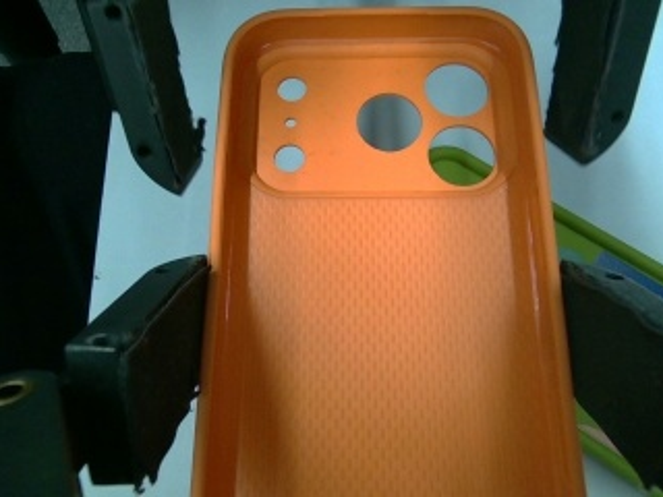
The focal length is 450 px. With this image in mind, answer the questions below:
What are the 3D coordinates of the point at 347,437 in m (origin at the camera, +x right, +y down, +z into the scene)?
(0.003, 0.035, 0.083)

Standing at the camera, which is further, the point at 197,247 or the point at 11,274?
the point at 11,274

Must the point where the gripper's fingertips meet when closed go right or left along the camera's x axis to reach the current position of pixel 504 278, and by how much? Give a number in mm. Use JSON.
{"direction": "right", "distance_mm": 25}

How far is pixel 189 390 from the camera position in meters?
0.080

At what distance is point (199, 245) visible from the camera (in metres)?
0.194

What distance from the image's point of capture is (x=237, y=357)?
0.088 meters

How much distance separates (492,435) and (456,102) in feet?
0.544

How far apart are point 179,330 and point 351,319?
0.033 meters

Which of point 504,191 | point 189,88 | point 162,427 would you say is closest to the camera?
point 162,427

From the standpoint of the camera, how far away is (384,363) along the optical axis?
0.285 feet

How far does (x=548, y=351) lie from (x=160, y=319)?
6.8 centimetres

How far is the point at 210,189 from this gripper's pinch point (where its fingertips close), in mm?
115

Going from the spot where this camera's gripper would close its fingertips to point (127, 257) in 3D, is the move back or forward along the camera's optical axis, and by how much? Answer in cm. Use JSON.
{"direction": "forward", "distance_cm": 8.1}

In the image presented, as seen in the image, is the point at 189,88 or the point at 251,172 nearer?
the point at 251,172

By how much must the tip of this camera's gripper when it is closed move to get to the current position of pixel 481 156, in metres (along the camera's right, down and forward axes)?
(0.057, -0.048, 0.088)

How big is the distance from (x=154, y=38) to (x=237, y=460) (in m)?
0.086

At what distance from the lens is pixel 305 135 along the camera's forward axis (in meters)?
0.101

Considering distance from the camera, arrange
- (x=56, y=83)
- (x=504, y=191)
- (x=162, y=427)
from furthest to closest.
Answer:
(x=56, y=83)
(x=504, y=191)
(x=162, y=427)

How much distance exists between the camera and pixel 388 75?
0.337ft

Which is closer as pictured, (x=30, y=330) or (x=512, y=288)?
(x=512, y=288)

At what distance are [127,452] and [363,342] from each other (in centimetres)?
4.4

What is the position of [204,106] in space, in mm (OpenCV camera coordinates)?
(-61, -68, 215)

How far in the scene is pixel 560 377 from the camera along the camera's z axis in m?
0.080

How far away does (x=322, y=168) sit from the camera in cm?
9.9

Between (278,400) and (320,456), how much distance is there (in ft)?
0.041

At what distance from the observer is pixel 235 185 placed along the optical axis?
95 millimetres

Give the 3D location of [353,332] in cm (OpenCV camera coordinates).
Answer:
(0.4, 1.6, 8.9)
